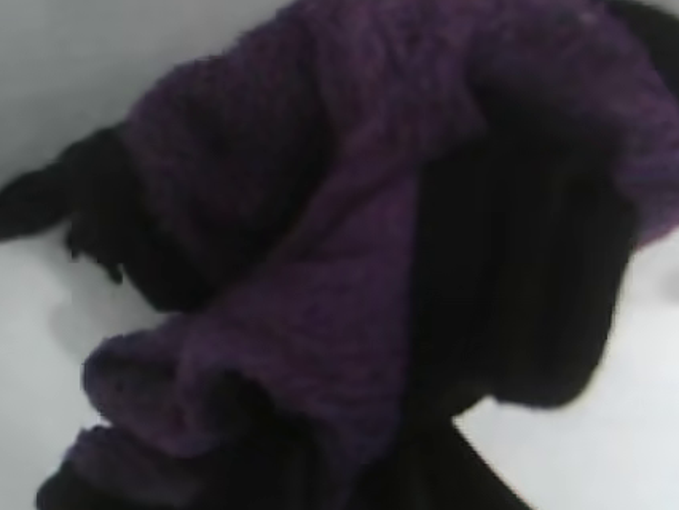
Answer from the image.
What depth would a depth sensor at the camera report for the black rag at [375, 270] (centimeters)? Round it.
~10 centimeters
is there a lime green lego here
no
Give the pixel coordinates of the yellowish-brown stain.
I don't see any yellowish-brown stain in this image.
